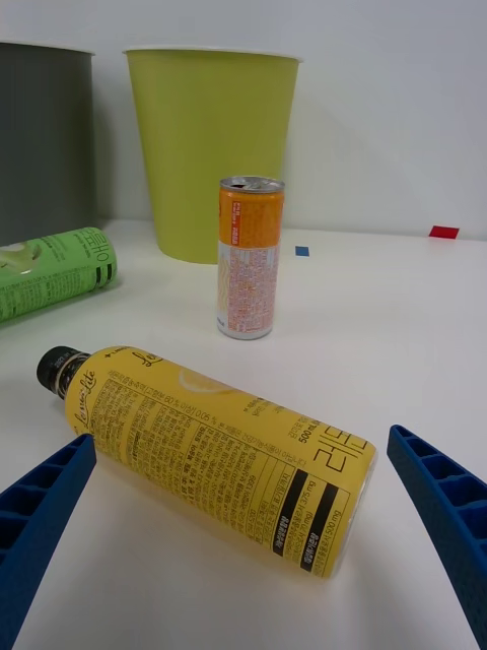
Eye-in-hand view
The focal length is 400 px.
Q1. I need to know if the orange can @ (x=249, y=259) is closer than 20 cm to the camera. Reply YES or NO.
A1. NO

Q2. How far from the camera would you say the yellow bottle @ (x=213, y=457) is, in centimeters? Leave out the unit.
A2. 18.0

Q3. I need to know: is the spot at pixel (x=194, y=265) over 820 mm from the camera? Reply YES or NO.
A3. NO

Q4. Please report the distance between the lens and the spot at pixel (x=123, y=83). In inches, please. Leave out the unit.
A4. 21.9

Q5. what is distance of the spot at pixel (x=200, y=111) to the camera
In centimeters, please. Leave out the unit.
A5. 40.6

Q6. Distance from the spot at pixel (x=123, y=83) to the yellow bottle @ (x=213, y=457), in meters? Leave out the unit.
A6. 0.572

